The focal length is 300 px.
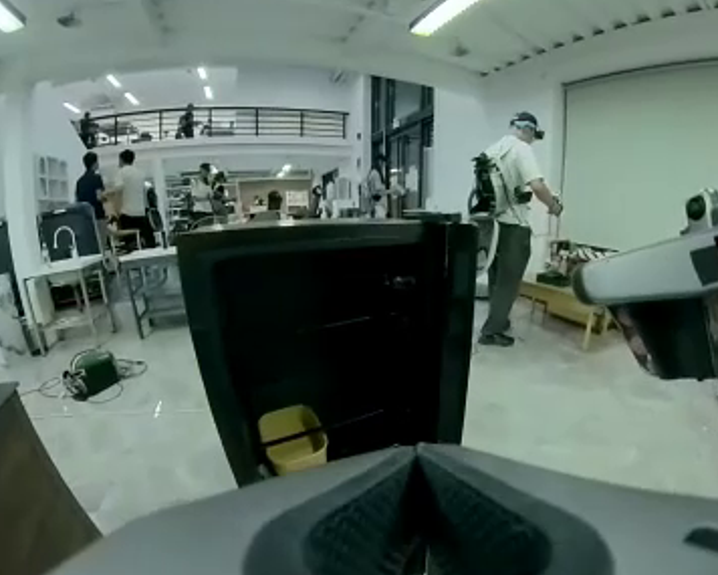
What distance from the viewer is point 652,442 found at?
3.356 feet

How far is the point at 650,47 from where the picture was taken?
5.003 feet

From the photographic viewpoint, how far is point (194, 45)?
2.550m

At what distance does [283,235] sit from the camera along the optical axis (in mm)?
375

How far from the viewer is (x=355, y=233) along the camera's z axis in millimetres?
413

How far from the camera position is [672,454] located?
2.974 ft

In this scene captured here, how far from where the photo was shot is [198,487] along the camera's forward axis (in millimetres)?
1150

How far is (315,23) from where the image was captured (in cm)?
246.9

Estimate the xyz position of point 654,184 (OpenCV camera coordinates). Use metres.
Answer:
(2.632, -0.982, 1.915)

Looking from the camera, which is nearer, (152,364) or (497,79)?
(152,364)

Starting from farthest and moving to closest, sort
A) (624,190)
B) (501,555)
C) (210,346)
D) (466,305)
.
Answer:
(624,190) > (466,305) > (210,346) > (501,555)

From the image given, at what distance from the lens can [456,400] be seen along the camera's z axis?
508 millimetres

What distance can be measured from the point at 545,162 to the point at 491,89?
132.7cm

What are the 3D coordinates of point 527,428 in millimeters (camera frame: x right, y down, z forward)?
(863, 753, 1351)

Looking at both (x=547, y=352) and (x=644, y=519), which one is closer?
(x=644, y=519)

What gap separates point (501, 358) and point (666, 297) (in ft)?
7.430

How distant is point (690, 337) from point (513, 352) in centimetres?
232.4

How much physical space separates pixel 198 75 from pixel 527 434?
21.261 feet

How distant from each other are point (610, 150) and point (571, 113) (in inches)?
25.37

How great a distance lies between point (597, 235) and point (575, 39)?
2.085m

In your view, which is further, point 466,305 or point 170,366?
point 170,366

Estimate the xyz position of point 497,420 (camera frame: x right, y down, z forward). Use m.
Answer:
(0.730, 0.731, 1.453)

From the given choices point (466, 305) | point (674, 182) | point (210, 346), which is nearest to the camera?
point (210, 346)
